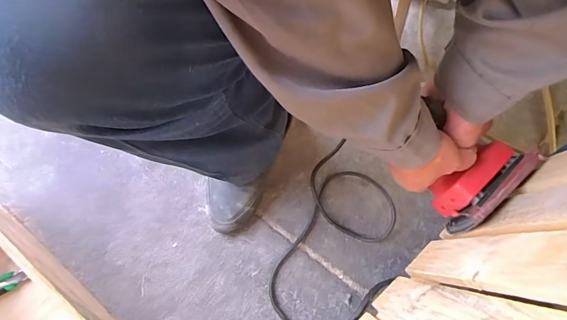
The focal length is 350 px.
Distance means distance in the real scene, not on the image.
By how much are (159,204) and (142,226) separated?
47mm

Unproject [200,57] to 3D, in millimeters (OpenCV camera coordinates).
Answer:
(-61, -75, 252)

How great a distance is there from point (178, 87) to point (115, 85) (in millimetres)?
43

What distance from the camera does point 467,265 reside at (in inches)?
14.26

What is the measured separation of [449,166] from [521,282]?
5.53 inches

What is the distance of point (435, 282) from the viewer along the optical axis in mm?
397

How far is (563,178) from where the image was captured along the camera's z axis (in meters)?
0.358

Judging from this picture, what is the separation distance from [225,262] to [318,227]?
0.171 meters

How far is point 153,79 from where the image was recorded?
0.763 ft

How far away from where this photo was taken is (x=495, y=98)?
1.139 ft

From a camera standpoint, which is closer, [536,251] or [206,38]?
[206,38]

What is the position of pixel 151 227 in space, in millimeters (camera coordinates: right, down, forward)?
(-233, 118, 620)

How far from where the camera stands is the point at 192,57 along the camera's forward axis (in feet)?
0.810

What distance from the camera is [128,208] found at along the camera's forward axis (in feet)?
2.060

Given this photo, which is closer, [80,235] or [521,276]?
[521,276]

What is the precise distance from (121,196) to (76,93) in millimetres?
469

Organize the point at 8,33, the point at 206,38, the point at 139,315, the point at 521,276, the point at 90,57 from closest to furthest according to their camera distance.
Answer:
the point at 8,33 → the point at 90,57 → the point at 206,38 → the point at 521,276 → the point at 139,315

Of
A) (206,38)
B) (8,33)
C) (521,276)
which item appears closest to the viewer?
(8,33)

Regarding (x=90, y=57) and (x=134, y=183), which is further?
(x=134, y=183)

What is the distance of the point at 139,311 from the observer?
0.585 metres

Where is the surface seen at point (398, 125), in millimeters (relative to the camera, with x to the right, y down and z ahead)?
(110, -33, 332)

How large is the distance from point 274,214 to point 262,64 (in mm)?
404

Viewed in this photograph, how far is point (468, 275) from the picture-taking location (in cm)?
34.6
